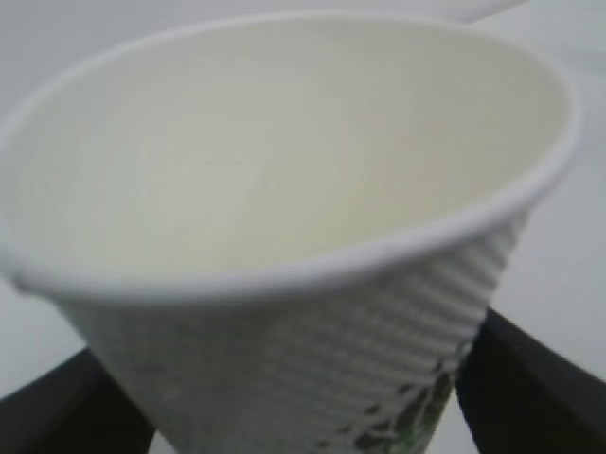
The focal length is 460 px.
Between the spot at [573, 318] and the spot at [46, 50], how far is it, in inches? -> 11.1 inches
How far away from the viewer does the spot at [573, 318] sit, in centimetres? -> 18.3 centimetres
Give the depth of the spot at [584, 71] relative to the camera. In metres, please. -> 0.377 metres
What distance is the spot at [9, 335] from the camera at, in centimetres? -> 18.7 centimetres
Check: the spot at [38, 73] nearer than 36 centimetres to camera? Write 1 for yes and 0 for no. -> 1
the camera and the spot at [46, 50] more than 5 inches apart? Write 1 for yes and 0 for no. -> 1
